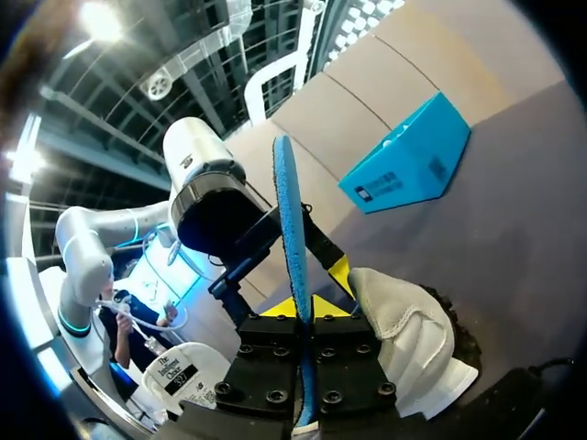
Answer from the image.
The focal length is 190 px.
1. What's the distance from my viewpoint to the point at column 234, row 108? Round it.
4.9 metres.
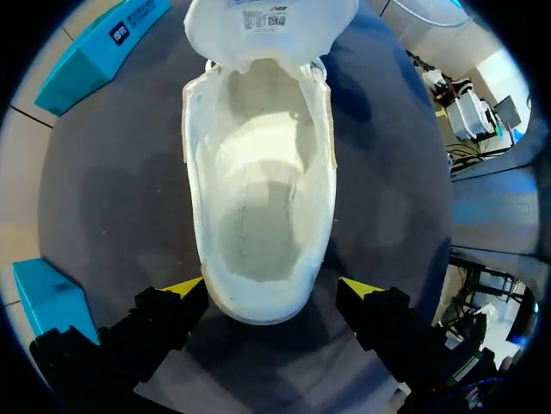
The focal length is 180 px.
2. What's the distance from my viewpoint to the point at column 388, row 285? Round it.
0.2 metres.
